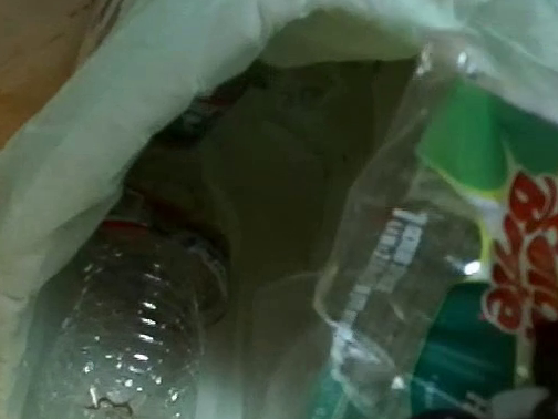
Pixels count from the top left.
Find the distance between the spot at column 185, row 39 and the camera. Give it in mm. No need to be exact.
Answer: 224 mm.
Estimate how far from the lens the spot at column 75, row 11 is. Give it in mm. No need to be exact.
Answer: 444 mm.
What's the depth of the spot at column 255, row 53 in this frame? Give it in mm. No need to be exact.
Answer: 227 mm.
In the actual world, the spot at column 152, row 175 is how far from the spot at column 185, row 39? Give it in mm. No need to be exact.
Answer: 211 mm.
